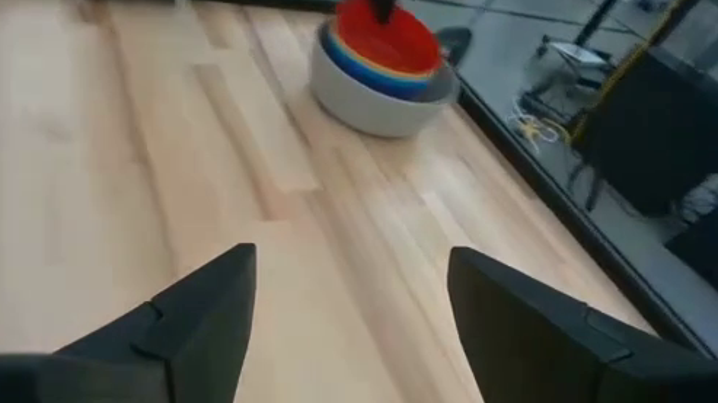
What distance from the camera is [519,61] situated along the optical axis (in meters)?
3.224

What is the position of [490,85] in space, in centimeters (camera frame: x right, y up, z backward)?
(76.3, 68.8, -281.6)

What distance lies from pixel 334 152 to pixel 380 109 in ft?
0.201

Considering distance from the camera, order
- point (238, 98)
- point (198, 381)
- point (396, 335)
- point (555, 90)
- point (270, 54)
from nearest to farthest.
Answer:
point (198, 381) < point (396, 335) < point (238, 98) < point (270, 54) < point (555, 90)

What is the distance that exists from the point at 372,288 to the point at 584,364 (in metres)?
0.299

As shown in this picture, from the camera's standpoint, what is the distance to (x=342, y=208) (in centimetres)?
40.4

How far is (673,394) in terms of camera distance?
53mm

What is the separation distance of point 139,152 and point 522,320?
1.141 ft

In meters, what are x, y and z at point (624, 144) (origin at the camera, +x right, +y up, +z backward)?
(1.278, 0.279, -2.384)

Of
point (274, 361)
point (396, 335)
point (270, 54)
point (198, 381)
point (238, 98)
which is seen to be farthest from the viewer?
point (270, 54)

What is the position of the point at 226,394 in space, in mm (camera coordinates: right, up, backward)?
(-24, -34, -83)

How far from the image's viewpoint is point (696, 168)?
7.230 ft

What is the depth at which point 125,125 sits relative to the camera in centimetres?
36.9

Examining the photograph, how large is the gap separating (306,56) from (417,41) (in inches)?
5.14

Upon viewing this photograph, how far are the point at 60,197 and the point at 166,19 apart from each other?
273 mm

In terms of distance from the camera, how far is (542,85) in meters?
2.993

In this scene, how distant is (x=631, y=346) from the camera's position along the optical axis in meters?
0.066

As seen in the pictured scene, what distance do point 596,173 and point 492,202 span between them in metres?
2.125

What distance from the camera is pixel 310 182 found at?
16.10 inches

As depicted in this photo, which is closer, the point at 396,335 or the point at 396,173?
the point at 396,335

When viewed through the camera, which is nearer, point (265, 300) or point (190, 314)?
point (190, 314)

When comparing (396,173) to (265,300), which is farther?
(396,173)

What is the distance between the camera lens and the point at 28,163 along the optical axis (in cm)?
31.2
